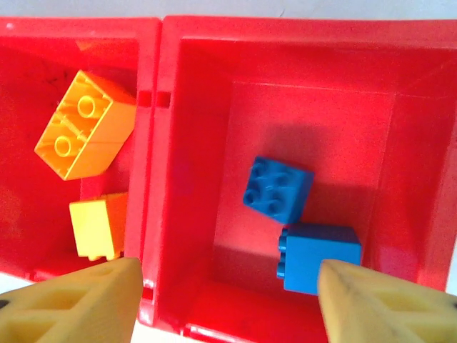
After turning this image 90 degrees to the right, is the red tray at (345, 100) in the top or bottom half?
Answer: bottom
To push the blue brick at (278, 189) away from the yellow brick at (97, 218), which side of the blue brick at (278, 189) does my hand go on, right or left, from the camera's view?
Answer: left
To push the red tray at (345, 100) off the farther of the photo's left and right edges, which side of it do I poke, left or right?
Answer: right
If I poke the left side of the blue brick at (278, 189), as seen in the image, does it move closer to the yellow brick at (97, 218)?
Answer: no
